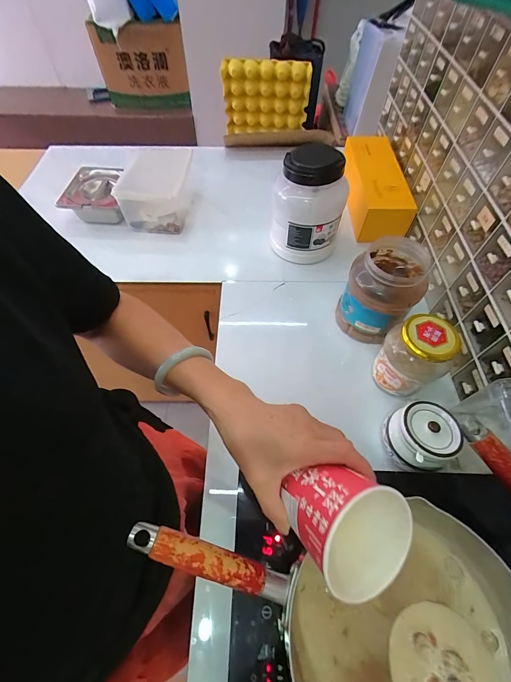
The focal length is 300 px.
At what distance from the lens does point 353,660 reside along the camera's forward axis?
304 millimetres

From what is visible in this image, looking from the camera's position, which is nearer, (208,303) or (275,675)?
(275,675)

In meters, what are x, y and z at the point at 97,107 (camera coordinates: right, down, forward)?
(-0.897, -1.323, 1.730)

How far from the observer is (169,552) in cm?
27.2

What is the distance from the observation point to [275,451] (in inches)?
10.73

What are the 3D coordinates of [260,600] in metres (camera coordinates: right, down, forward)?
(0.005, 0.288, 0.338)

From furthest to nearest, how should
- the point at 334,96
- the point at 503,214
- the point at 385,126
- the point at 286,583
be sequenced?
the point at 334,96
the point at 385,126
the point at 503,214
the point at 286,583

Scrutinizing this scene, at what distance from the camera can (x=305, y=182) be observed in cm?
57.3

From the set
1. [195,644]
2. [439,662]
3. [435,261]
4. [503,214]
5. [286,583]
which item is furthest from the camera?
[435,261]

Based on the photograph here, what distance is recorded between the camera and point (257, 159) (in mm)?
970

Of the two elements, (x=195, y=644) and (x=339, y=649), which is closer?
(x=339, y=649)

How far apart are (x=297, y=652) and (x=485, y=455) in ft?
0.912

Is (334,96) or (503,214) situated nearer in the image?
(503,214)

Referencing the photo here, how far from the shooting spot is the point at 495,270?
0.475 m

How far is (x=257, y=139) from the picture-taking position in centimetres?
100.0

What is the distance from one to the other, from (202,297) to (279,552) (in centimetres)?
54.2

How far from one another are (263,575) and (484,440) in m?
0.262

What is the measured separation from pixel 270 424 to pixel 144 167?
92.1 cm

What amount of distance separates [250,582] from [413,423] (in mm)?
307

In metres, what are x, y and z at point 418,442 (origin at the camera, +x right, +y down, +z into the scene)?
(0.233, 0.146, 0.436)

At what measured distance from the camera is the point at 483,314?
1.633 feet

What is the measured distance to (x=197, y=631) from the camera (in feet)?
1.313

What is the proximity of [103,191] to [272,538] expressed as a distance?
87.1 cm
